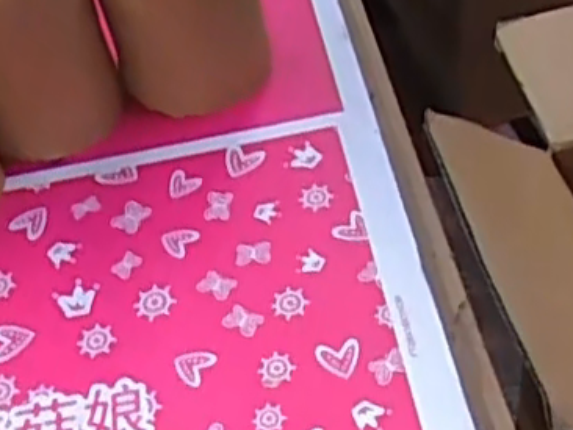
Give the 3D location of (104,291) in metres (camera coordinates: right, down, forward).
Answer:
(-0.086, 0.036, 0.449)

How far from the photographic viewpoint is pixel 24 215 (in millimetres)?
483

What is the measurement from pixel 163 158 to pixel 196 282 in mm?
83

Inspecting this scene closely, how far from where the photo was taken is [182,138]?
51.0 centimetres

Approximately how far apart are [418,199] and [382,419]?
12.6cm

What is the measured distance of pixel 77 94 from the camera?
0.492 m

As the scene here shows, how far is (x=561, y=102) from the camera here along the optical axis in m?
0.784

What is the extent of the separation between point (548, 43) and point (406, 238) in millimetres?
324

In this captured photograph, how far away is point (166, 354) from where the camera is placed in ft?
1.379

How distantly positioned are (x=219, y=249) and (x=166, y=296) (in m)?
0.035

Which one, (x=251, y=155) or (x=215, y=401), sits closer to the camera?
(x=215, y=401)

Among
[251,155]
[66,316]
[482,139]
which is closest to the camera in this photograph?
[66,316]

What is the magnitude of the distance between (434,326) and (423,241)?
0.051 metres

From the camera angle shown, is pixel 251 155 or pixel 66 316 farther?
pixel 251 155

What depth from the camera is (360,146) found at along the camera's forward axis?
1.588 ft

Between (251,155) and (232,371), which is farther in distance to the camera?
(251,155)

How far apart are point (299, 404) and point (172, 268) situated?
9.6 cm

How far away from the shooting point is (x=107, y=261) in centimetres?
45.7

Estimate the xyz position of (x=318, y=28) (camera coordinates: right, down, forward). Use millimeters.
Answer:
(19, -111, 563)

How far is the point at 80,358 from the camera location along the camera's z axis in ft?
1.403

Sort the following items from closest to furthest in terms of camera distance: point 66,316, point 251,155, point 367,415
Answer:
1. point 367,415
2. point 66,316
3. point 251,155

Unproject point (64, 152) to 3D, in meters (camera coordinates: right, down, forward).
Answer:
(-0.119, -0.034, 0.509)

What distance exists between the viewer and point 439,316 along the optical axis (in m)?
0.419
